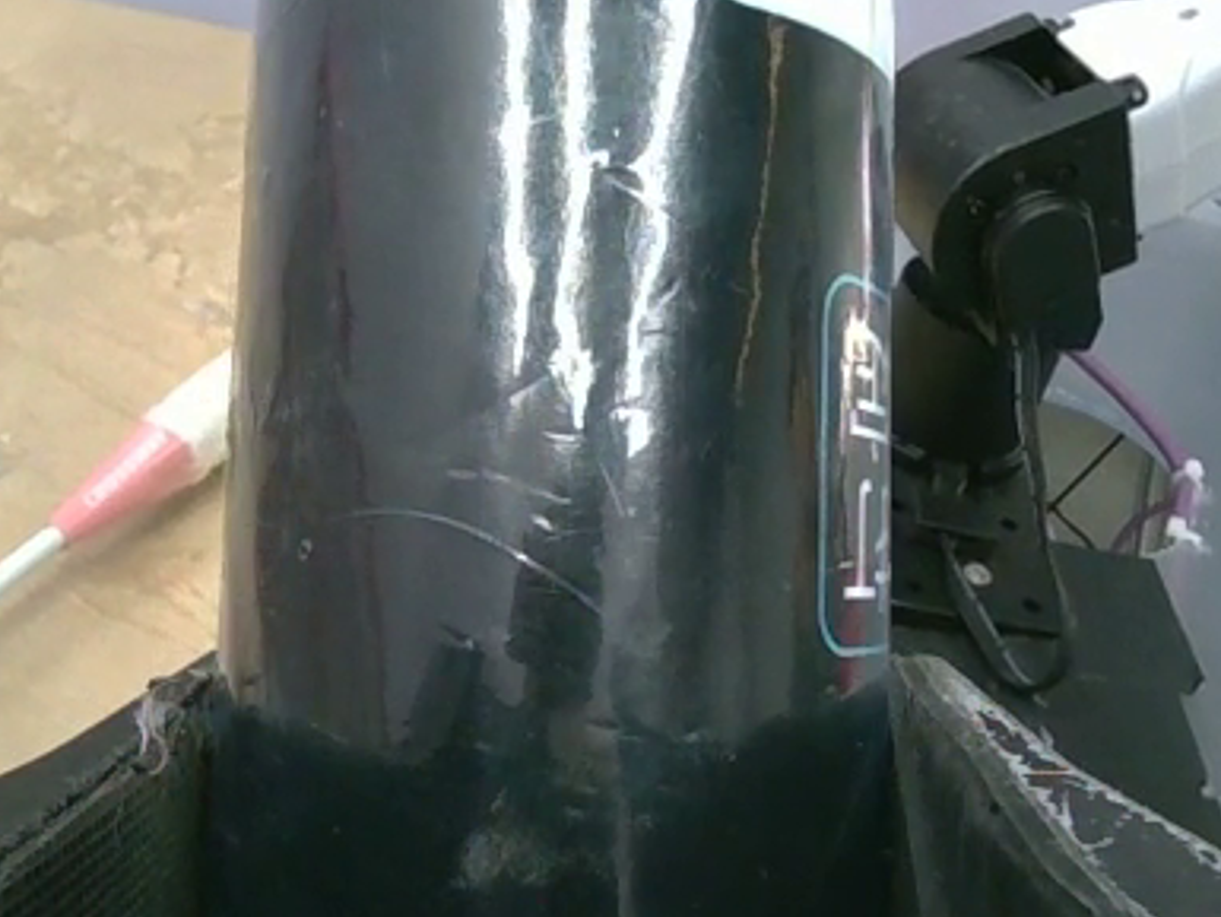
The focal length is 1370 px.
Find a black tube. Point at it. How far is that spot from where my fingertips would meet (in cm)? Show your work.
Where the fingertips would meet: pixel (586, 692), depth ≈ 14.8 cm
Black tube: pixel (550, 820), depth ≈ 10.4 cm
Forward = object depth - fingertip depth = 10.4 - 14.8 = -4.4 cm
Right of the fingertips ≈ 0.0 cm
Down from the fingertips ≈ 0.2 cm
Total distance = sqrt(forward^2 + right^2 + down^2) = sqrt((-4.4)^2 + 0.0^2 + 0.2^2) = 4.4 cm
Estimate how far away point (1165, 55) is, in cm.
40.9
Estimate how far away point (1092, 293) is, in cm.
42.0
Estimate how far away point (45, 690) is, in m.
0.344
